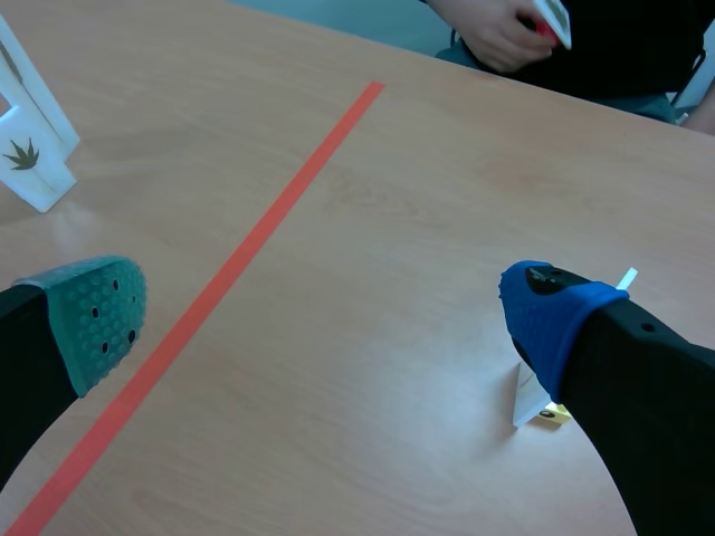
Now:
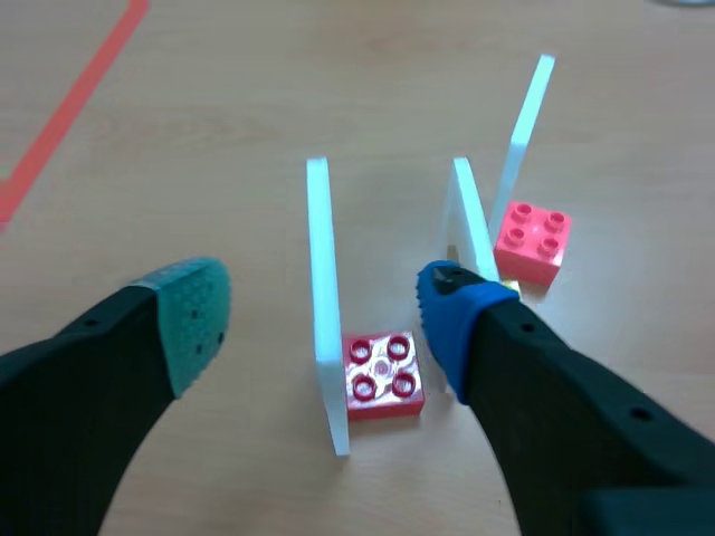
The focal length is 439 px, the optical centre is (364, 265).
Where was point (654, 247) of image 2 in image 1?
hidden
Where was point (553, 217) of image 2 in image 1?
hidden
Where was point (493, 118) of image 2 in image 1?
[591, 266]
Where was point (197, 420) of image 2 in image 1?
[367, 389]
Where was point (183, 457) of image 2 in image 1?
[357, 406]
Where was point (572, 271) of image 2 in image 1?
hidden
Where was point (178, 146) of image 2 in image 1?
[382, 213]
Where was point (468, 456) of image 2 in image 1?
[511, 465]
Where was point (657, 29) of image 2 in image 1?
out of view
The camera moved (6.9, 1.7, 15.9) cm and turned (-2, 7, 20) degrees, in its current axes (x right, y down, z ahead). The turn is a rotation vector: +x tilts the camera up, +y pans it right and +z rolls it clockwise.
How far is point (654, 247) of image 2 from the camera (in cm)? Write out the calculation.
Same point in image 1: hidden, so can't triangulate
Depth ≈ 23.9 cm
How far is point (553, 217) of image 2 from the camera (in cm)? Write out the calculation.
Same point in image 1: hidden, so can't triangulate
Depth ≈ 22.1 cm
